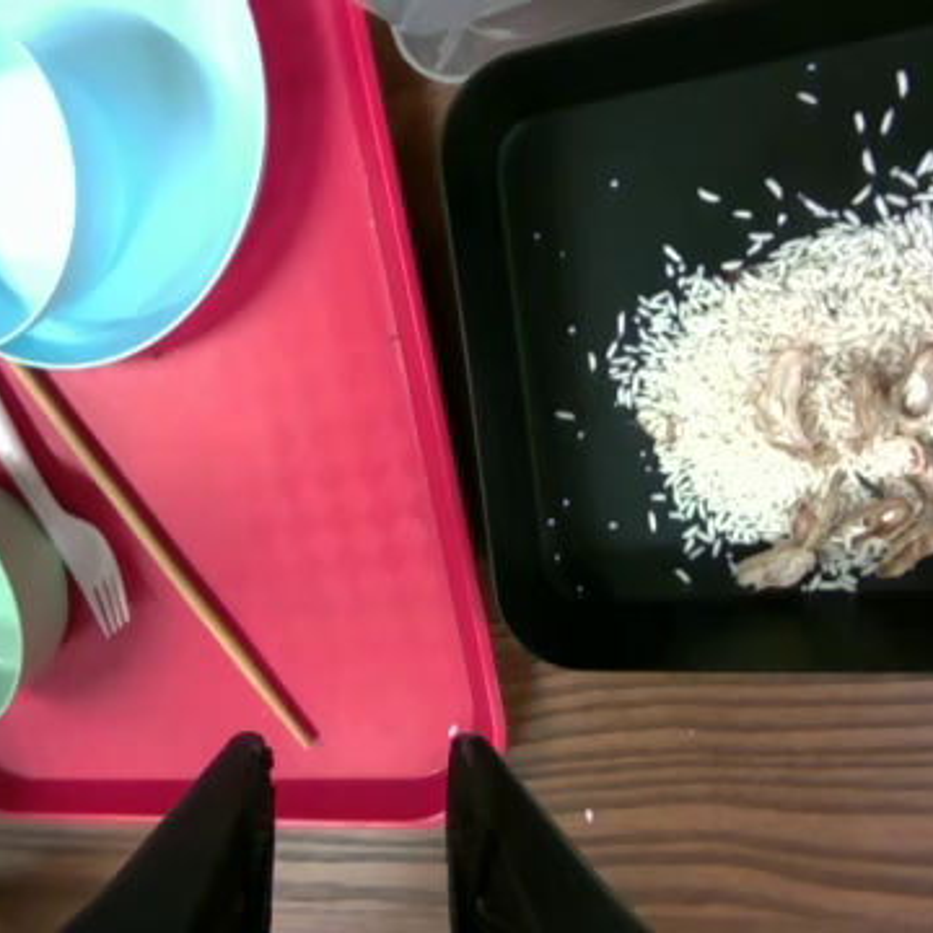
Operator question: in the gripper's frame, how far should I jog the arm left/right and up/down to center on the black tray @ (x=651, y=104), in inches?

3.5 inches to the right, 2.5 inches up.

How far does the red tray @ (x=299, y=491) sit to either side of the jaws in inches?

1.0 inches to the left.

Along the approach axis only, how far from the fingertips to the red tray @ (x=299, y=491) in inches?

8.9 inches.

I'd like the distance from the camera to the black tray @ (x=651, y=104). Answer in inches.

10.2 inches.

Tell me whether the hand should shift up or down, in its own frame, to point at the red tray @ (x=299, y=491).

Down.

